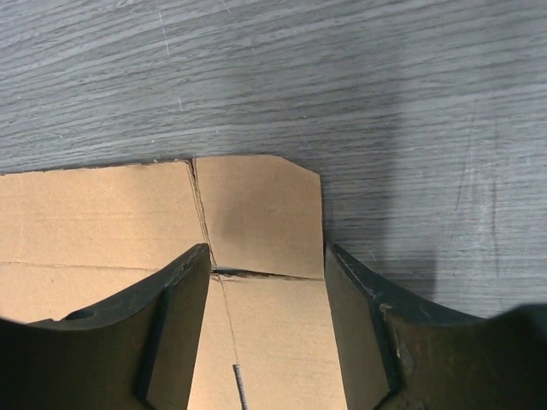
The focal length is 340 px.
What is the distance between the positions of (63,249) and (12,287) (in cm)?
6.8

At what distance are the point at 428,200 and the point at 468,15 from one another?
0.063 meters

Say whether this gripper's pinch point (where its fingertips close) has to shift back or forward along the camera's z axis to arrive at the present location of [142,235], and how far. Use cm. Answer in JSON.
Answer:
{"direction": "forward", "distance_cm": 2.9}

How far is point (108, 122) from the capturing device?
16.0 cm

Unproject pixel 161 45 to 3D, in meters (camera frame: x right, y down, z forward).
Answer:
(-0.045, -0.068, 0.139)

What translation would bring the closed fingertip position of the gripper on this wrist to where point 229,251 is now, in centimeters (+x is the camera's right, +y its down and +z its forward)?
(-1.7, 0.3, 1.6)

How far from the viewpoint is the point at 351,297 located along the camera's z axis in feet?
0.325

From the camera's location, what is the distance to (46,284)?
21.7 centimetres

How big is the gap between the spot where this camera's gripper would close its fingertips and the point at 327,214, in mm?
32

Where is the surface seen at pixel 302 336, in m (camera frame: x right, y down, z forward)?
(0.017, 0.065, 0.171)

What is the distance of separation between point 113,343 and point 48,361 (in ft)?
0.043

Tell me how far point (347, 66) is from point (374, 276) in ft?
0.247

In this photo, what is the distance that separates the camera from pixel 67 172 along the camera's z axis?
0.584ft

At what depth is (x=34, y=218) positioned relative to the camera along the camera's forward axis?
19.8 centimetres

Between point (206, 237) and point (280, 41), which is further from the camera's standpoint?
point (206, 237)

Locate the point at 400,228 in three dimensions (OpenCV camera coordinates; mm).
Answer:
(54, 8, 137)

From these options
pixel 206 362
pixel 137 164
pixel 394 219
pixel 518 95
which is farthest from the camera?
pixel 206 362

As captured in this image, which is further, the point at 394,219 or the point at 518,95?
the point at 394,219

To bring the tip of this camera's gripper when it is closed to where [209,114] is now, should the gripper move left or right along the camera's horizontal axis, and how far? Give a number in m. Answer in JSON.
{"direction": "left", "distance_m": 0.023}

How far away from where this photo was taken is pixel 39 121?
172mm

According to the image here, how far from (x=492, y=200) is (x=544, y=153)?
2.2 cm

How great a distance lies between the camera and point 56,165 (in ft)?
0.587

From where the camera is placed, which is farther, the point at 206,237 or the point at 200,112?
the point at 206,237

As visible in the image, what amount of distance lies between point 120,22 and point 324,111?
9.5 centimetres

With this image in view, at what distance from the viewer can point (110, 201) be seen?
176 mm

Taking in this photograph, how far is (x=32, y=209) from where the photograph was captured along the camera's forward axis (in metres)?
0.196

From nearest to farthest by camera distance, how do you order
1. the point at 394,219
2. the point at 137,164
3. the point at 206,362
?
the point at 394,219 → the point at 137,164 → the point at 206,362
